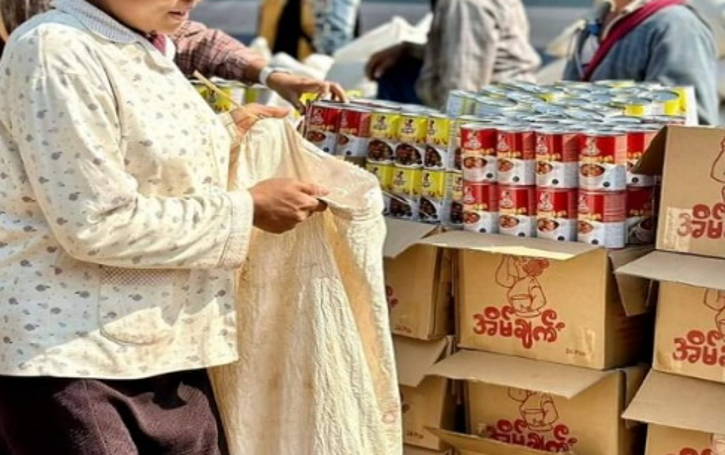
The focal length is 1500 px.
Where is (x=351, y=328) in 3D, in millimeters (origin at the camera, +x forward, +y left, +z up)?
(2739, 21, -185)

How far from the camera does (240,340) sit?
109 inches

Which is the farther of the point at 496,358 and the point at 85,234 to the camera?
the point at 496,358

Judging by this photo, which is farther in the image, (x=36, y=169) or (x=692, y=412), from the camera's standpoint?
(x=692, y=412)

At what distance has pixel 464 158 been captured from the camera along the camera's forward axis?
3.14 meters

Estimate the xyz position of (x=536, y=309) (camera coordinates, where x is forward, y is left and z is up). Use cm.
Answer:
(302, -35, -16)

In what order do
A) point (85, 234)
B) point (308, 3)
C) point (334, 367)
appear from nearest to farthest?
point (85, 234)
point (334, 367)
point (308, 3)

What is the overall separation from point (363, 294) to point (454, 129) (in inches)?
23.5

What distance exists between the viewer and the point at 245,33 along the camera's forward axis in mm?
10610

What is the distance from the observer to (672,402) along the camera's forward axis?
9.32 ft

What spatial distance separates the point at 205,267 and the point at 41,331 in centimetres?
29

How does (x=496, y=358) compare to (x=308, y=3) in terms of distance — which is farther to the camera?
(x=308, y=3)

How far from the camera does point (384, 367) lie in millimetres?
2774

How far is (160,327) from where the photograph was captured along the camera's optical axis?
97.4 inches

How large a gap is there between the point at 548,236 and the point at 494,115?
42cm

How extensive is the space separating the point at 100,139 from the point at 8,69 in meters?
0.19

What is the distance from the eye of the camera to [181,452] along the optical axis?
2597 millimetres

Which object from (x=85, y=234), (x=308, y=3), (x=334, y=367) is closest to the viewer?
(x=85, y=234)

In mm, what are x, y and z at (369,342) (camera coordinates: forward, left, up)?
(2761, -12, -211)

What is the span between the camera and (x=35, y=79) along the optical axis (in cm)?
232

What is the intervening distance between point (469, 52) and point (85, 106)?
294cm

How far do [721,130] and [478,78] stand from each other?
238cm

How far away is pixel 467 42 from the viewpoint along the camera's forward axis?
5.11 meters
